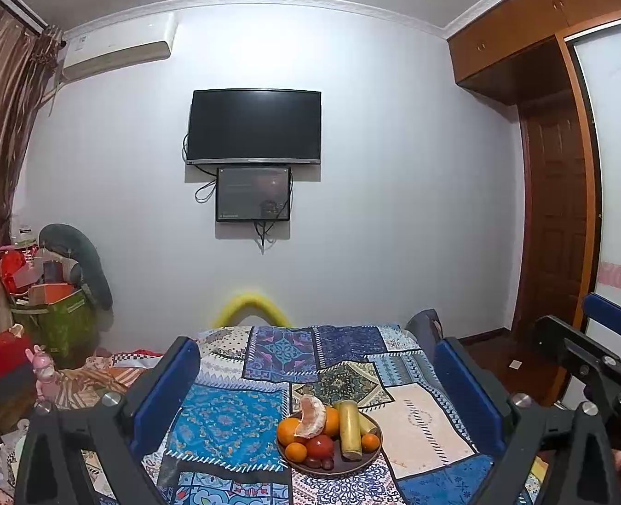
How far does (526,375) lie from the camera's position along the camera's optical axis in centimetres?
136.6

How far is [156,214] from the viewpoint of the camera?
1.408 m

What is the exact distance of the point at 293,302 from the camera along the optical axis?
1.614 metres

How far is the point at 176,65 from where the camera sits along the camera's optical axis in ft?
4.280

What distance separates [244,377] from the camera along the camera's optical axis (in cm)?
64.9

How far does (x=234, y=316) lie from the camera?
60.71 inches

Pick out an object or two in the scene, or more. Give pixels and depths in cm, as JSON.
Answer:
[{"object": "patchwork cloth", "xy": [234, 417], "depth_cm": 48.9}, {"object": "brown plate", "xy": [341, 470], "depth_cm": 35.5}, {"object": "yellow foam arch", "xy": [250, 307], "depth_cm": 155.3}, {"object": "wooden wardrobe", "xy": [556, 192], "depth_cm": 145.4}, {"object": "red fruit", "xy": [319, 446], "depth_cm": 38.7}, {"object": "television", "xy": [255, 127], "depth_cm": 139.2}]

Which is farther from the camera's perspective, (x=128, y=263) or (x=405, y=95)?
(x=405, y=95)

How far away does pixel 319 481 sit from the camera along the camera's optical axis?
0.341 metres

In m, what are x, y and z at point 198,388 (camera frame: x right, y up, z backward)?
(-0.269, -0.319, -0.576)

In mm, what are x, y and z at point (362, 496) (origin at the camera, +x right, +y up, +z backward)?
(76, -368, -304)

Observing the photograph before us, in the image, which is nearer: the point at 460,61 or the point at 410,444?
the point at 410,444

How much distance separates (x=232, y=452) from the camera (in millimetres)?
395

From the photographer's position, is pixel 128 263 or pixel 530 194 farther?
pixel 530 194

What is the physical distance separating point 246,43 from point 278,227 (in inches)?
47.02

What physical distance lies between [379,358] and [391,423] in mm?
270

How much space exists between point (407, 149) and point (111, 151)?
6.019ft

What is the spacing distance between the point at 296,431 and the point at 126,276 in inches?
57.32
